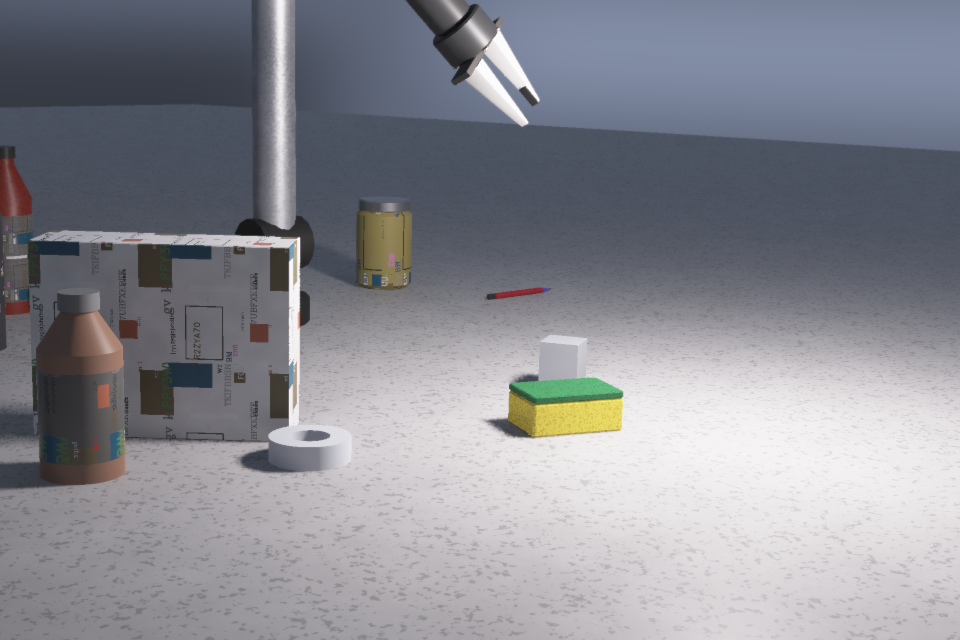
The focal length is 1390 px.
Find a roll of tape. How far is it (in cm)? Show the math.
Pixel: (309, 447)
Edges: (268, 448), (350, 448)
Size in pixels = 350 - 268 = 82 px
True size ≈ 6.3 cm
Distance = focal length * true size / size in pixels = 1390 * 6.3 / 82 = 106.8 cm
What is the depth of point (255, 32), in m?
1.545
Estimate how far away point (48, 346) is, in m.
0.995
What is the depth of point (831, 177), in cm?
394.9
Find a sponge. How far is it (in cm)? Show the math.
Pixel: (565, 407)
Edges: (508, 411), (622, 403)
Size in pixels = sqrt((622 - 508)^2 + (411 - 403)^2) = 114 px
True size ≈ 9.8 cm
Distance = focal length * true size / size in pixels = 1390 * 9.8 / 114 = 119.5 cm
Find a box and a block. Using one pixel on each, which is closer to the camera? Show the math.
Box: at (185, 325), depth ≈ 111.3 cm
Block: at (562, 358), depth ≈ 132.3 cm
Comparison: 111.3 < 132.3
Closer: box
